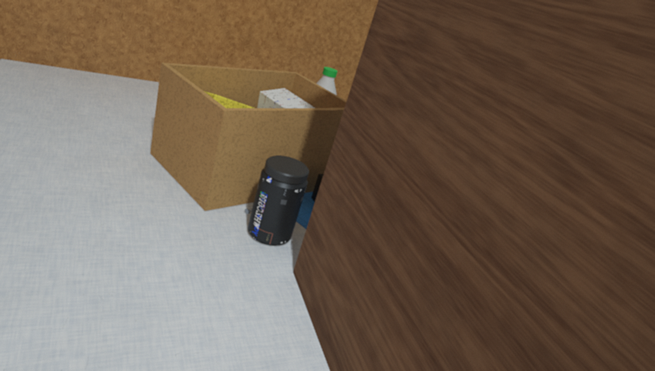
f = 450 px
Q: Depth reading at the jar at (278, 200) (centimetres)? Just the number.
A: 64.7
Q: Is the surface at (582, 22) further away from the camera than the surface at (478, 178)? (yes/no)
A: No
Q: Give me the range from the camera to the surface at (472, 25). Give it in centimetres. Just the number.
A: 34.4
